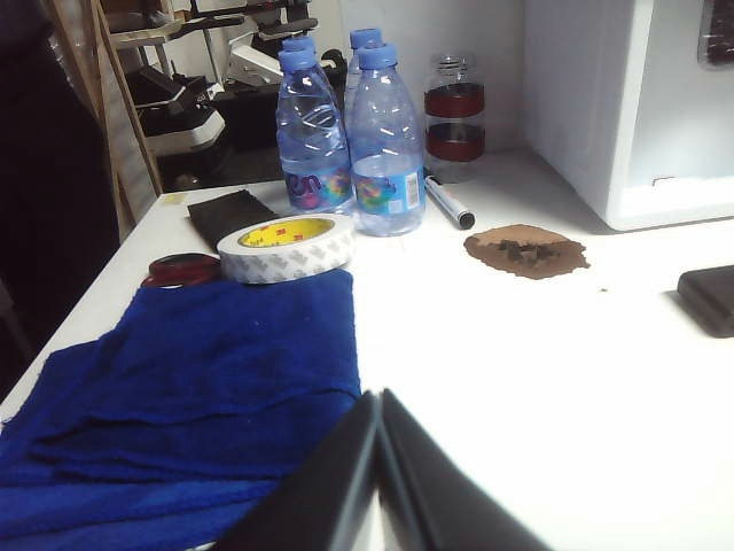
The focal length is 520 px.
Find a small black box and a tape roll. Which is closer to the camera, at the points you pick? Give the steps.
Small black box: pixel (704, 289), depth: about 34.2 cm
Tape roll: pixel (291, 247), depth: about 40.7 cm
Depths: 34.2 < 40.7
Closer: small black box
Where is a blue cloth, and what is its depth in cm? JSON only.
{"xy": [169, 421], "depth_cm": 30.5}
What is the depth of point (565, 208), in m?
0.51
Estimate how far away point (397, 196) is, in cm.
47.5
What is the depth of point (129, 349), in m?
0.36
